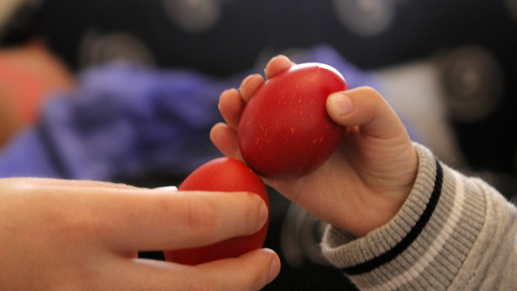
Report the point-to-point distance between the red egg at [290, 121] and the spot at pixel [280, 145]. Answer in metres. 0.011m.
Can you tell how far the red egg at [290, 121] is from the camera, in metres? 0.210m.
What's the depth to the spot at pixel [233, 249], in metres? 0.189m.
How far does the spot at pixel [233, 249] sit from the spot at pixel [278, 165], in metres? 0.044m.
How much distance separates the camera from the spot at pixel [253, 146], in metres? 0.215m.
Compute the depth of the spot at pixel [280, 145] in camera coordinates. Answer in metres. 0.210m.
